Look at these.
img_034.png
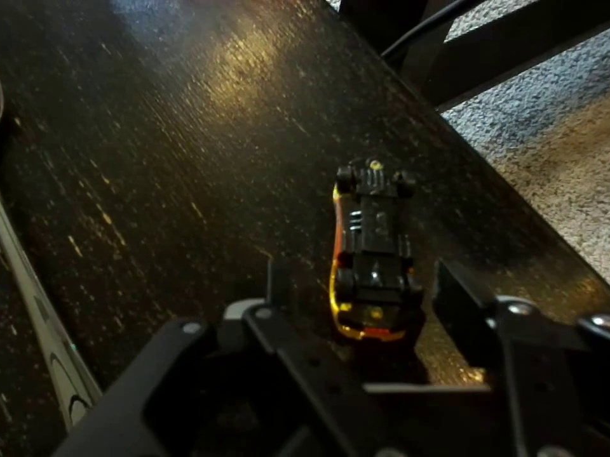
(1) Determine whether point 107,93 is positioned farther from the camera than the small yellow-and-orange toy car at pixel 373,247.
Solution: yes
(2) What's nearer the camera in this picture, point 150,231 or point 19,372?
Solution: point 19,372
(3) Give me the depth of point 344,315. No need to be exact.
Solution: 6 inches
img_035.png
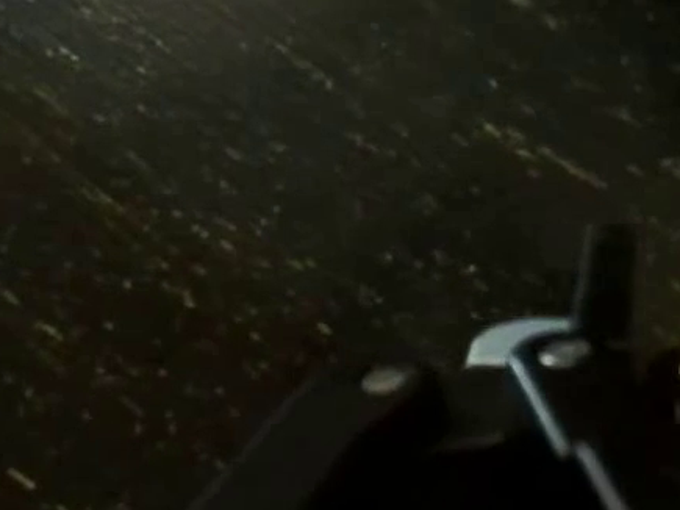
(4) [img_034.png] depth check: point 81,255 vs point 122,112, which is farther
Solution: point 122,112
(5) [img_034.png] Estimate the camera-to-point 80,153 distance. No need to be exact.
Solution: 8 inches
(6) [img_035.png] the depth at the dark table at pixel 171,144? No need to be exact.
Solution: 7 inches
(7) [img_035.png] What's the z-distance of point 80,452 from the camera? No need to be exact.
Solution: 7 inches
